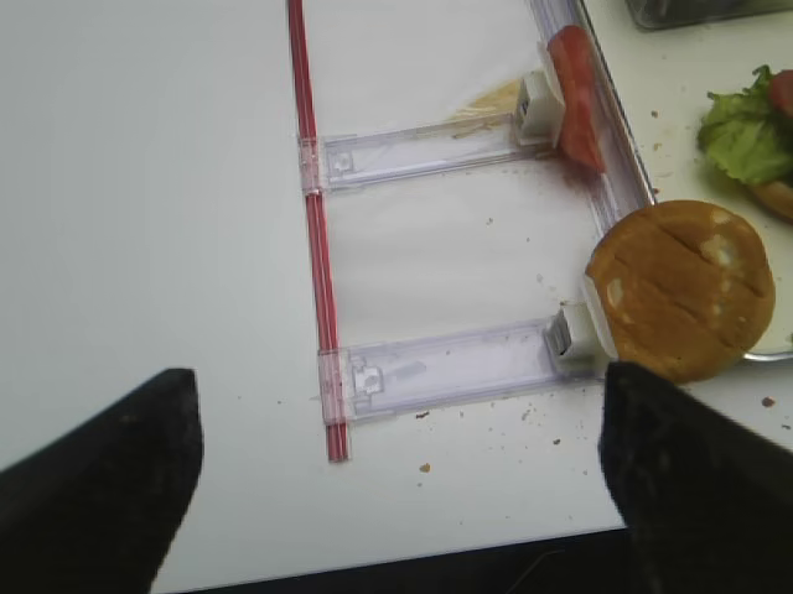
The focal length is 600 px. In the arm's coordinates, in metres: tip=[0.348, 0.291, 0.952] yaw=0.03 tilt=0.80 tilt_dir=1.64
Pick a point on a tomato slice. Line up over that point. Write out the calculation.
Tomato slice: at (568, 48)
Spot straight below the gripper: (414, 488)
Gap right in the picture ~ 0.090 m
Gap up in the picture ~ 0.221 m
Picture right, in the arm's axes = (cos(yaw), sin(yaw)) = (cos(0.03), sin(0.03)) = (1.000, 0.030)
Picture up, in the arm's axes = (-sin(yaw), cos(yaw)) = (-0.030, 1.000)
Move = gap right * picture right + gap up * picture up = 0.090 * (1.000, 0.030) + 0.221 * (-0.030, 1.000) = (0.083, 0.224) m
Goal = tip + move = (0.348, 0.291) + (0.083, 0.224) = (0.431, 0.515) m
Distance to move = sqrt(0.083**2 + 0.224**2) = 0.239 m
Already lined up (within 0.02 m)? 0.239 >= 0.02, so no
